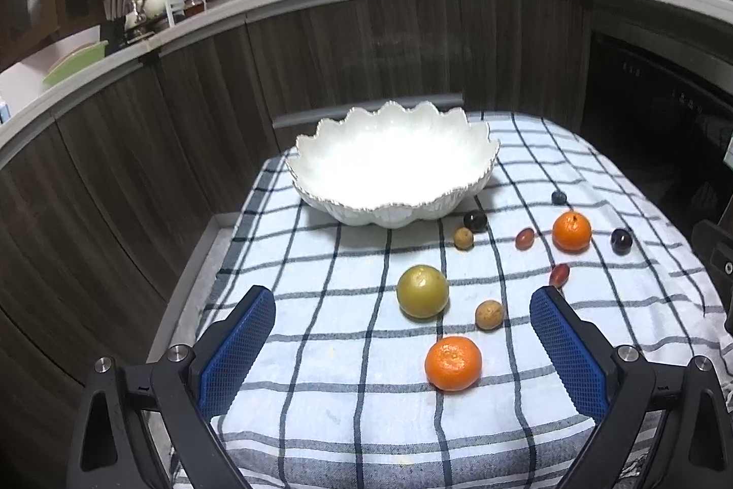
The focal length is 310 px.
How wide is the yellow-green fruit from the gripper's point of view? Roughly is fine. I'd put it at 46 millimeters.
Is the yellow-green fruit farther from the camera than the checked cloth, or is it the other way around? The yellow-green fruit is more distant.
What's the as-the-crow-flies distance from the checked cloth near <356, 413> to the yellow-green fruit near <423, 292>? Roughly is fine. Best guess: 118 millimeters.
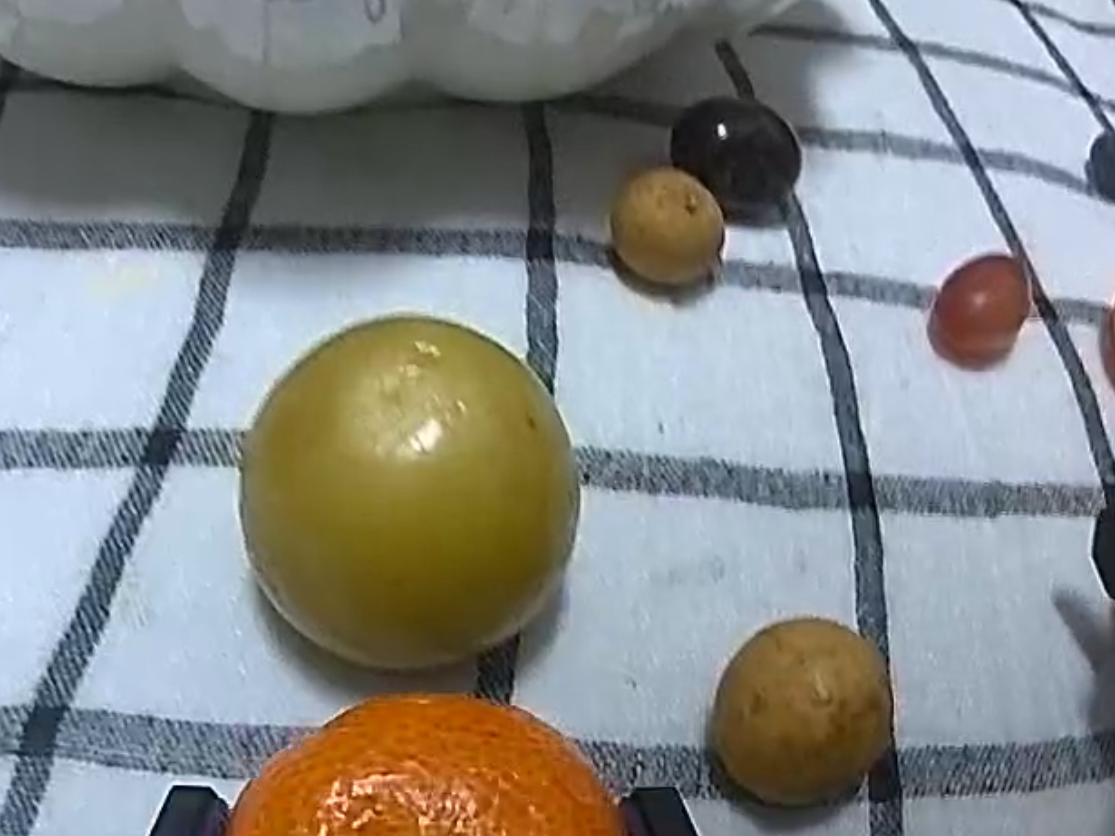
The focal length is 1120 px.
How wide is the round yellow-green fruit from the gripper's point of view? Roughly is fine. I'd put it at 45 millimeters.
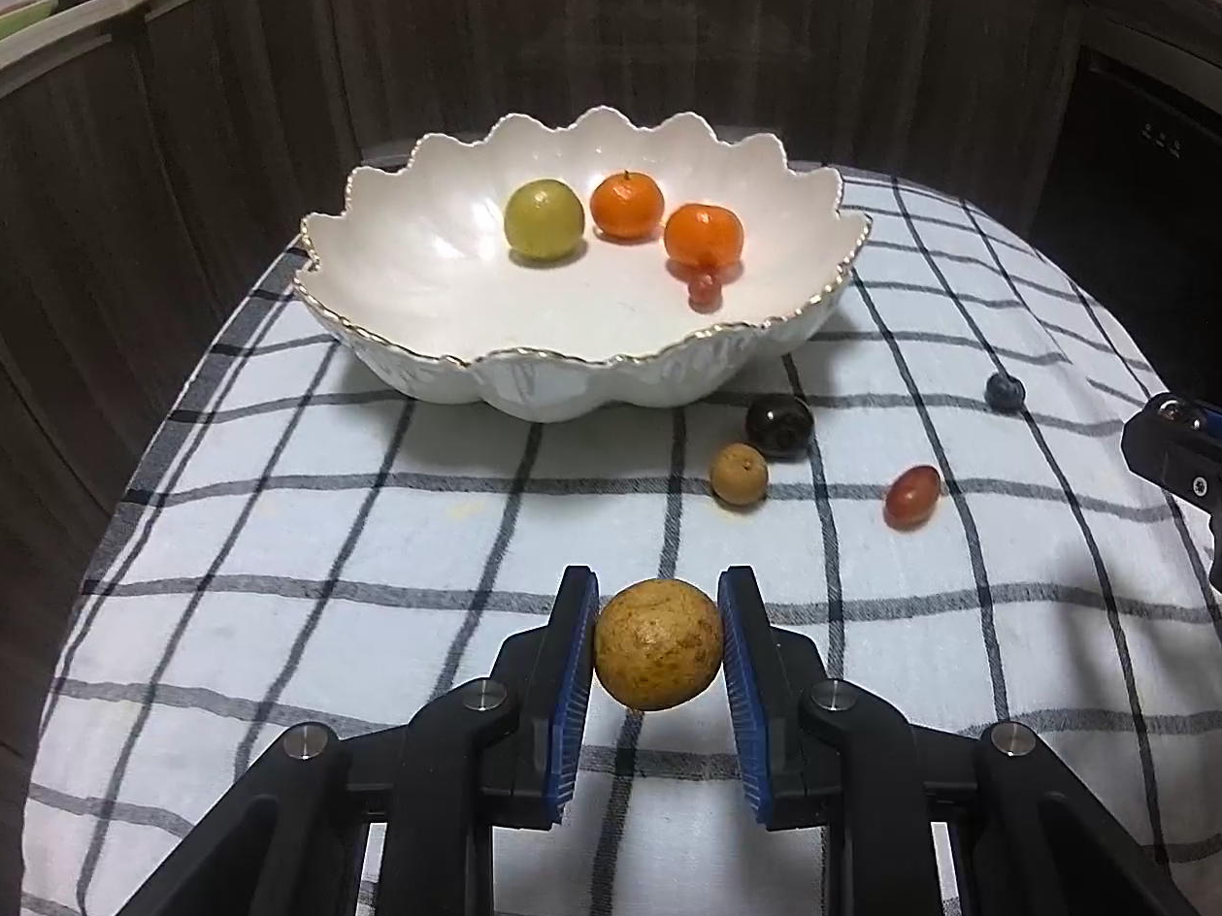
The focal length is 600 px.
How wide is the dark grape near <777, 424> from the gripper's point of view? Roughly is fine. I'd put it at 28 millimeters.
